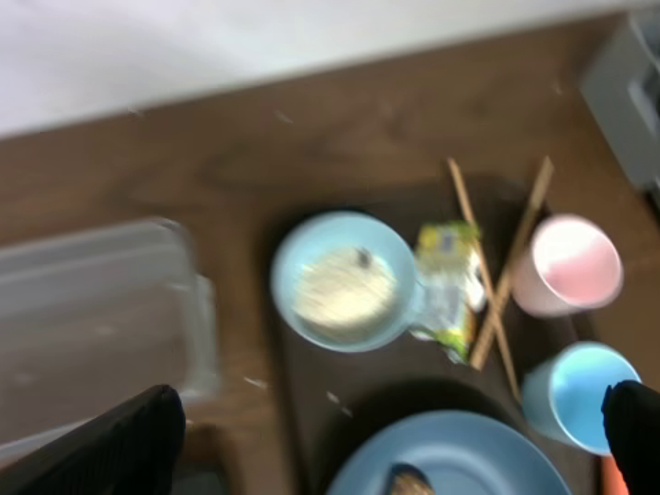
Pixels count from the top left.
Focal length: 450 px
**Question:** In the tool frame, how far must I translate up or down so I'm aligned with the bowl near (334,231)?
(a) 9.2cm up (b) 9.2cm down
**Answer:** b

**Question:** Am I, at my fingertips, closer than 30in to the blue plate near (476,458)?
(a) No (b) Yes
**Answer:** b

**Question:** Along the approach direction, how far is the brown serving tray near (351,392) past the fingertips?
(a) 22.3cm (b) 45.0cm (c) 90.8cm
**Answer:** a

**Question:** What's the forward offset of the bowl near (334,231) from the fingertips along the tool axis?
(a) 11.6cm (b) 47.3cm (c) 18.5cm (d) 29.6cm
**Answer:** d

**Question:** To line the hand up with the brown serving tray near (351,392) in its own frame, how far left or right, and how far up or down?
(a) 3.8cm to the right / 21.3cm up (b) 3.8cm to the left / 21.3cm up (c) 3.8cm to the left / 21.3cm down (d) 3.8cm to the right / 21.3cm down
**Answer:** c

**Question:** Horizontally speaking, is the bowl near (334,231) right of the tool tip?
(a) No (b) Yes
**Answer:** a

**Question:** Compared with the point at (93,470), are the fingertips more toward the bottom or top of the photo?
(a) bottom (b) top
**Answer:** b

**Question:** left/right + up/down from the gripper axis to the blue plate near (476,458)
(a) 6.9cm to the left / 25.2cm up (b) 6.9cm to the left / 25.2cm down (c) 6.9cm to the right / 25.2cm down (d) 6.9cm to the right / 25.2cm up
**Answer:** c

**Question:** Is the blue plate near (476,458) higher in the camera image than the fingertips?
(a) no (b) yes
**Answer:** a

